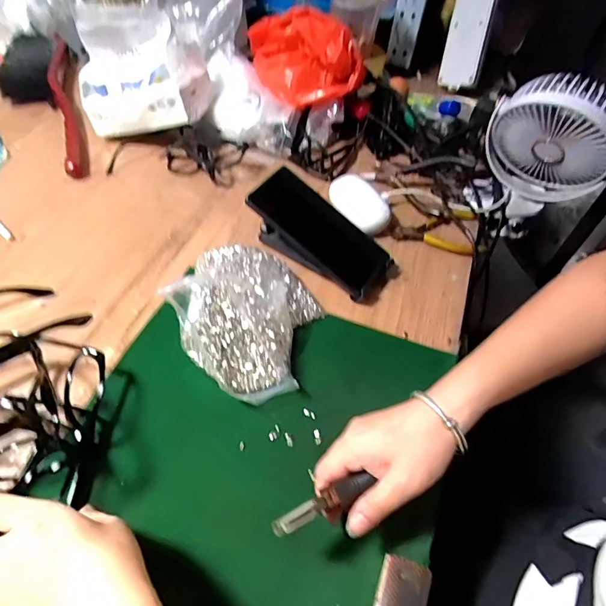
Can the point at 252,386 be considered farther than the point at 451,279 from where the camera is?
No

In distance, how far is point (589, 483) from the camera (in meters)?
1.286

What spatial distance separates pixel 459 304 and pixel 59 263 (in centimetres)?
45.9

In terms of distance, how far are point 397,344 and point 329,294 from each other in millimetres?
96

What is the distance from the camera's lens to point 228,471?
363 millimetres

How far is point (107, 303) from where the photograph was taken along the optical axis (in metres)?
0.463

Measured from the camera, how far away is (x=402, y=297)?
1.606ft

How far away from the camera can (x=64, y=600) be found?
0.729 ft

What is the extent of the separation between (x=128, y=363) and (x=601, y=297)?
41.5 centimetres

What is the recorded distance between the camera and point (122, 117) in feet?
1.938

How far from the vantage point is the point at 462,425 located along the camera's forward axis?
0.993 feet

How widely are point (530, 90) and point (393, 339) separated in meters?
0.361

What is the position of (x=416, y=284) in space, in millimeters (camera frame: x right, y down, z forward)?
(133, -22, 507)

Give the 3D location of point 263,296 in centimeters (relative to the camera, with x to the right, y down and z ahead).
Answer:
(-4.1, -0.7, 44.0)

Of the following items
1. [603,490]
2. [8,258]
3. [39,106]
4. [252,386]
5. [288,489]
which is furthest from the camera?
[603,490]

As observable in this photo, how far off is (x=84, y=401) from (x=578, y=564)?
0.444 meters

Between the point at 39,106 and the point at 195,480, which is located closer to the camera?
the point at 195,480

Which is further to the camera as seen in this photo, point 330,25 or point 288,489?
point 330,25

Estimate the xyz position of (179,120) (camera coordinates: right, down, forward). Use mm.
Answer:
(-166, -245, 580)

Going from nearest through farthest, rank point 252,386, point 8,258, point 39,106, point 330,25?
point 252,386
point 8,258
point 330,25
point 39,106

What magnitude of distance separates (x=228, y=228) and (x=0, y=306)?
10.01 inches

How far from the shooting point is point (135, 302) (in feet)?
1.544

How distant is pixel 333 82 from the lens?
24.74 inches
